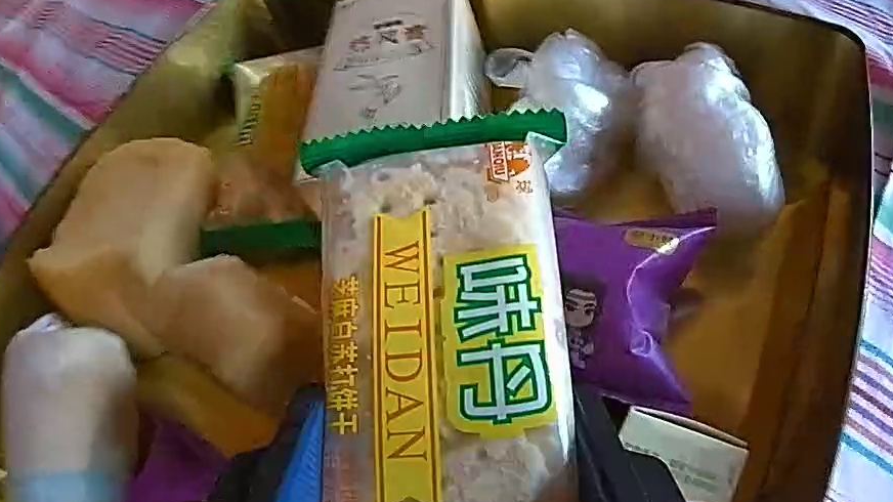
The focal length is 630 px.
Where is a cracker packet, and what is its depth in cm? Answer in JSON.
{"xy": [450, 480], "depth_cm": 9.6}
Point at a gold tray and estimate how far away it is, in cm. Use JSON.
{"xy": [763, 356], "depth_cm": 16.9}
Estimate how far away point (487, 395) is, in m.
0.103
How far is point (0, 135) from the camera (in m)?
0.354
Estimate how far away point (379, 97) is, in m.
0.196
